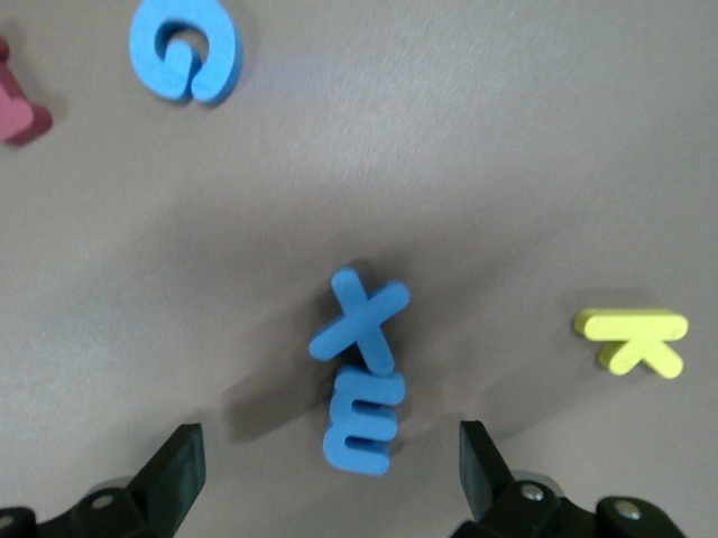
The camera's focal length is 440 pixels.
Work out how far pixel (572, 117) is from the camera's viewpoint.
Roughly 13.6 centimetres.

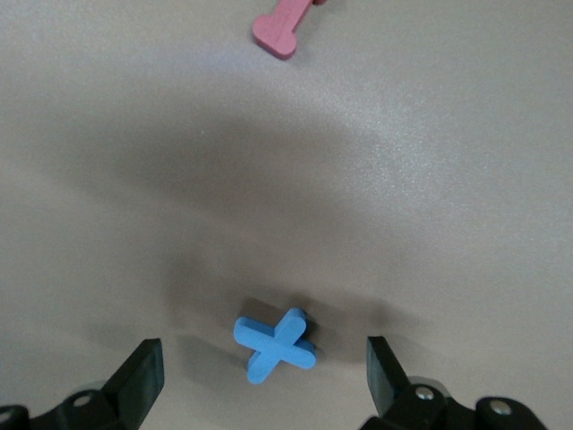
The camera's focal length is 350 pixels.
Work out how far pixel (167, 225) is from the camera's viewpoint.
Roughly 14.6 centimetres.

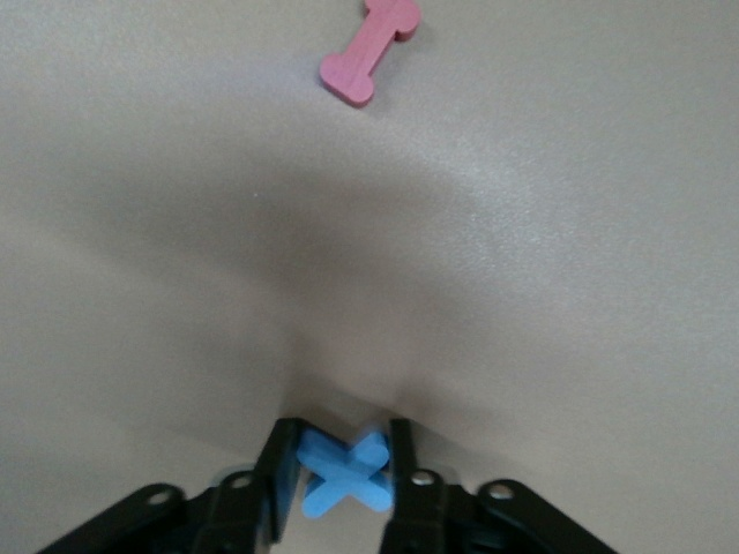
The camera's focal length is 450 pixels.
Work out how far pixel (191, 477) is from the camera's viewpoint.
Roughly 15.8 centimetres.

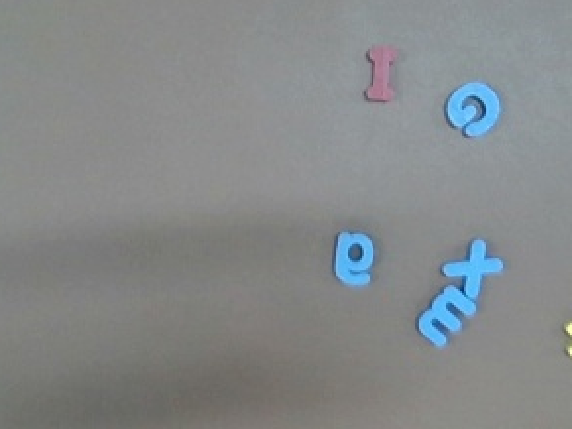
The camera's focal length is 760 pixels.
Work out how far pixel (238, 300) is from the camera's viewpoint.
Roughly 50.2 centimetres.

